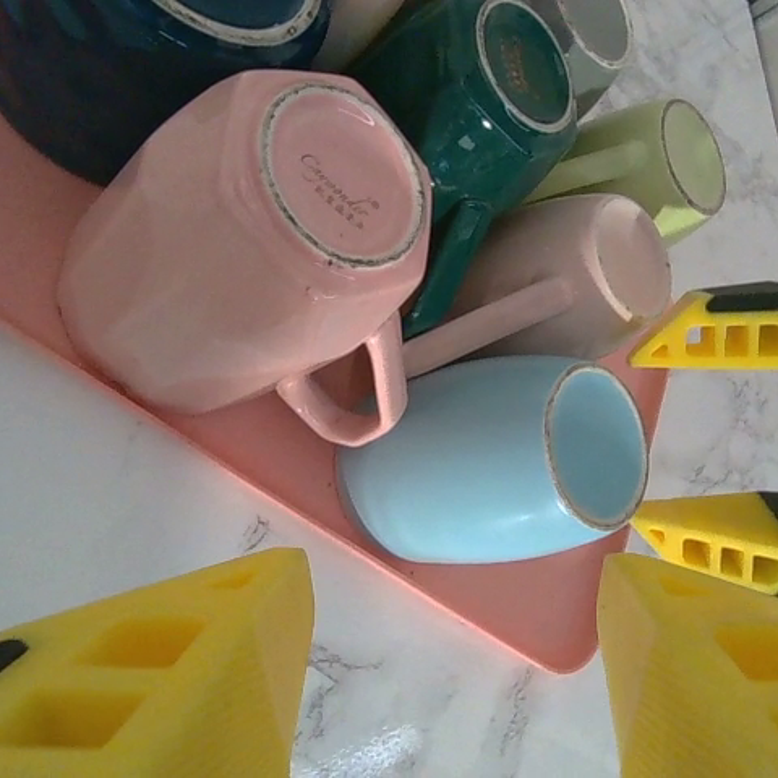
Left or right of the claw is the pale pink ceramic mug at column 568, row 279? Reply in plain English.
Relative to the end effector, the pale pink ceramic mug at column 568, row 279 falls on the right.
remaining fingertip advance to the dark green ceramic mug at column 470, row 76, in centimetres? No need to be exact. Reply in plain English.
The forward distance from the fingertips along the gripper's axis to the dark green ceramic mug at column 470, row 76 is 15 cm.
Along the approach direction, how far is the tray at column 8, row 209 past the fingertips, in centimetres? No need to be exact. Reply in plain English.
The approach-axis offset between the TCP and the tray at column 8, row 209 is 13 cm.
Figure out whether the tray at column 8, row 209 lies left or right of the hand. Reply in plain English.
To bring the tool in line with the tray at column 8, row 209, nudge it left.
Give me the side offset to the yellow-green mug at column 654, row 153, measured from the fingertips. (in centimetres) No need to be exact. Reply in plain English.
The side-to-side move that centers the gripper on the yellow-green mug at column 654, row 153 is 8 cm right.
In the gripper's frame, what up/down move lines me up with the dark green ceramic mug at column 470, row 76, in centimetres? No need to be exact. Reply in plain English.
In the gripper frame, the vertical correction needed to align with the dark green ceramic mug at column 470, row 76 is 6 cm up.
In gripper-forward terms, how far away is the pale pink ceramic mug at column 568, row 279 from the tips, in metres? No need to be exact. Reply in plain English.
The along-axis distance from the fingertips to the pale pink ceramic mug at column 568, row 279 works out to 0.16 m.
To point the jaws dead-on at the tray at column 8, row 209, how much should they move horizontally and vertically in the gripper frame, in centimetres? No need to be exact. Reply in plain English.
The alignment correction needed for the tray at column 8, row 209 in the gripper frame is 15 cm left and 2 cm up.
